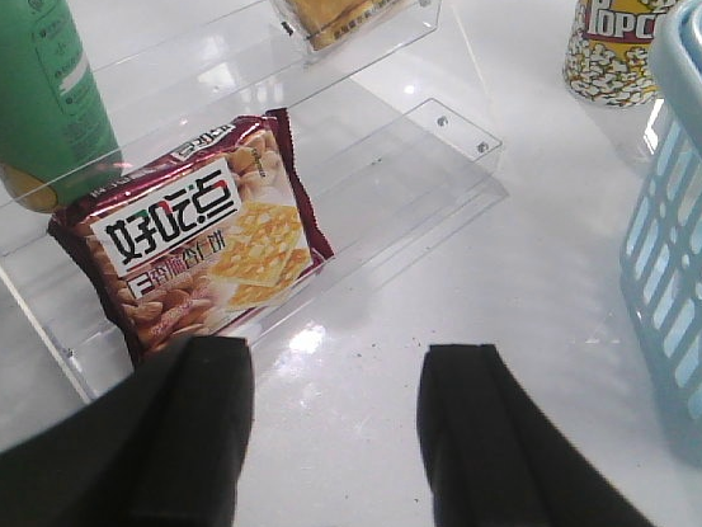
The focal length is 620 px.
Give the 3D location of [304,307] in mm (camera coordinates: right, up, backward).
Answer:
(-33, -31, -432)

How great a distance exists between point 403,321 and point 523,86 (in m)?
0.291

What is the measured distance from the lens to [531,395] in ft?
1.293

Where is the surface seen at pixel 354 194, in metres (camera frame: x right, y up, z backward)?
(0.003, 0.056, -0.502)

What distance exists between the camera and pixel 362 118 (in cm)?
56.2

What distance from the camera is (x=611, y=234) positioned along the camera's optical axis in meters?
0.474

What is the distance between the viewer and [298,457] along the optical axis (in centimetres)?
36.9

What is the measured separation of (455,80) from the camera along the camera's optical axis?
1.953 feet

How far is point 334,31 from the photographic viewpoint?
408mm

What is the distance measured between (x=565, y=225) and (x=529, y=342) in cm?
11.3

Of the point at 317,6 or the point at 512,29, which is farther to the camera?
the point at 512,29

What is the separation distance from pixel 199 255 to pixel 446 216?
20.9 centimetres

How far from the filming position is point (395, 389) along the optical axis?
0.396 metres

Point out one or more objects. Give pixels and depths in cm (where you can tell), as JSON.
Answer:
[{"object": "clear acrylic stand", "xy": [437, 133]}, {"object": "green bottle", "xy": [19, 76], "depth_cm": 28.3}, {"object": "maroon cracker packet", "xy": [196, 248], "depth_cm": 35.4}]

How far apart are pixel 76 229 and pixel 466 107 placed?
37.6 centimetres

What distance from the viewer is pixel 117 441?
0.080m

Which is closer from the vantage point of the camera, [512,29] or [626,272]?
[626,272]

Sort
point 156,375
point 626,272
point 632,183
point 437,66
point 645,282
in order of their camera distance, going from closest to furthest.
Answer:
point 156,375, point 645,282, point 626,272, point 632,183, point 437,66
